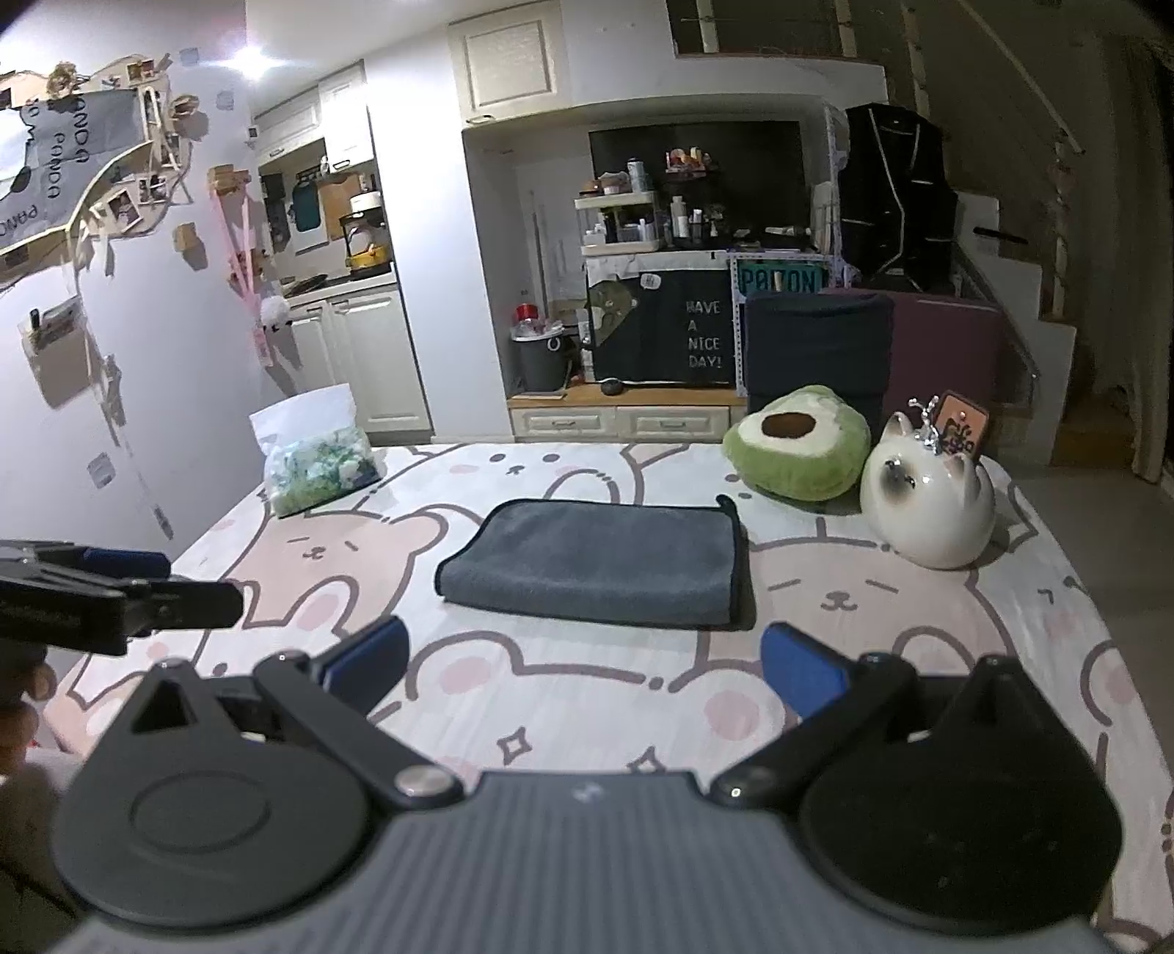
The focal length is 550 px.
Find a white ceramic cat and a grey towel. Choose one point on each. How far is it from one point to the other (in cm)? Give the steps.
White ceramic cat: pixel (927, 501), depth ≈ 45.9 cm
Grey towel: pixel (540, 558), depth ≈ 56.6 cm
Gap in the image plane ≈ 38.5 cm
Depth gap = 56.6 - 45.9 = 10.7 cm
Distance = sqrt(gap in the image plane^2 + depth gap^2) = sqrt(38.5^2 + 10.7^2) = 40.0 cm
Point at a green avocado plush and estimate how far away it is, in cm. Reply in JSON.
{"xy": [805, 448], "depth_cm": 56.3}
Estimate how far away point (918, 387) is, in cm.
168.8
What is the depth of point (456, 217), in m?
2.022
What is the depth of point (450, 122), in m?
1.790
